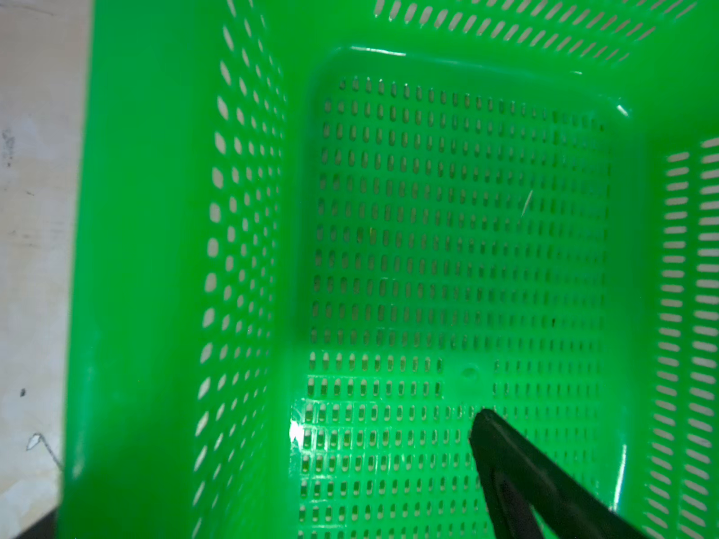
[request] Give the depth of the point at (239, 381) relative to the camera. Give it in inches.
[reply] 3.5 inches
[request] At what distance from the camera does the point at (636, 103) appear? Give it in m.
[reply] 0.175 metres
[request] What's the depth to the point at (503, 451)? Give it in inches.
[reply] 3.4 inches
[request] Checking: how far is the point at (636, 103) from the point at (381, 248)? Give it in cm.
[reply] 15.6 centimetres
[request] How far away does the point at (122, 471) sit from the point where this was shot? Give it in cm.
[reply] 4.6 centimetres
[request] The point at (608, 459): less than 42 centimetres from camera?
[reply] yes
